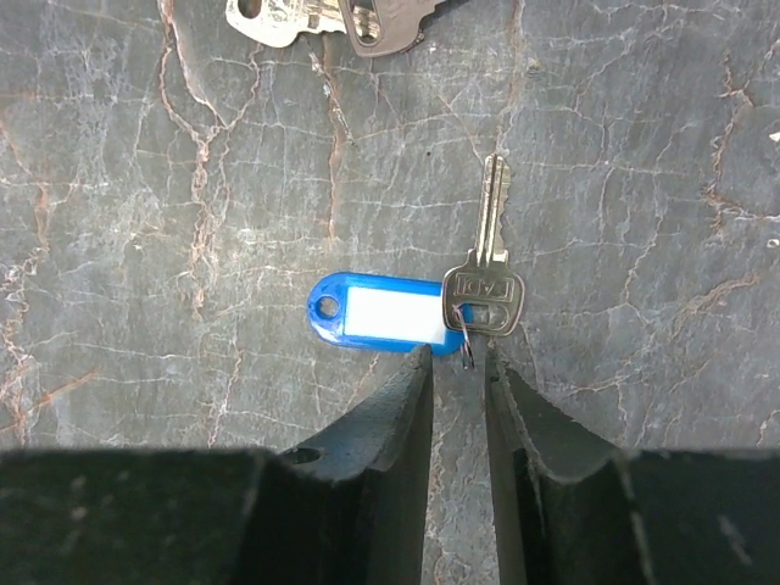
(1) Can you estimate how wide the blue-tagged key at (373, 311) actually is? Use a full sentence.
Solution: The physical width of the blue-tagged key at (373, 311) comes out to 2.2 cm.
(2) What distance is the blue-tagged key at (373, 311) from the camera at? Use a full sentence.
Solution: The blue-tagged key at (373, 311) lies at roughly 15.7 cm from the camera.
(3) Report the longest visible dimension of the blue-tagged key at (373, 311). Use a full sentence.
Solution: In the real world, the longest dimension of the blue-tagged key at (373, 311) is about 4.1 cm.
